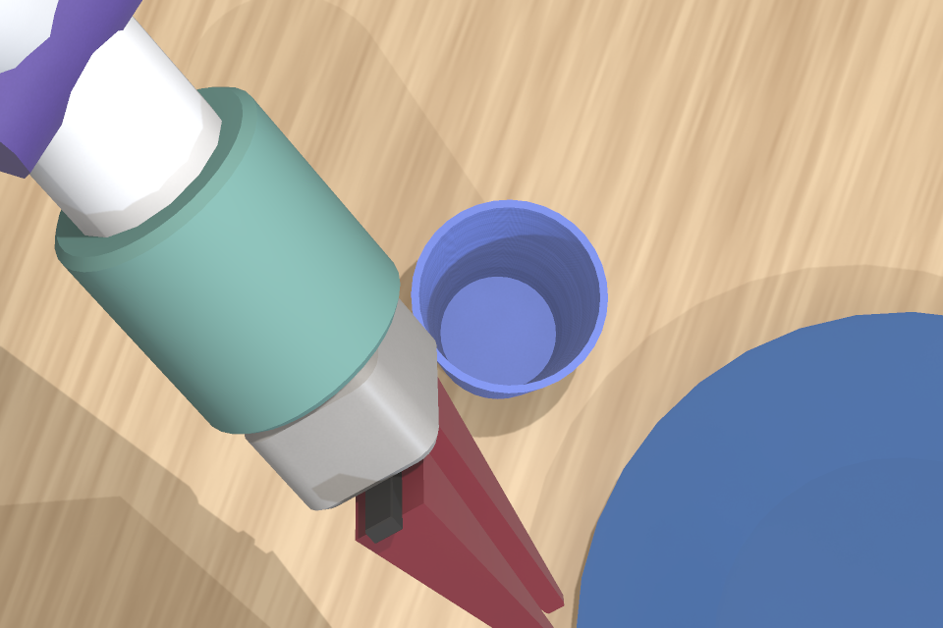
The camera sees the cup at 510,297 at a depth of 142cm.
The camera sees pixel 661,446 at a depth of 139cm.
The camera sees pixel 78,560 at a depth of 139cm.
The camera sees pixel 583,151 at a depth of 143cm.
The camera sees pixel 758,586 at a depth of 140cm.
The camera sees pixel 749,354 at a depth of 140cm.
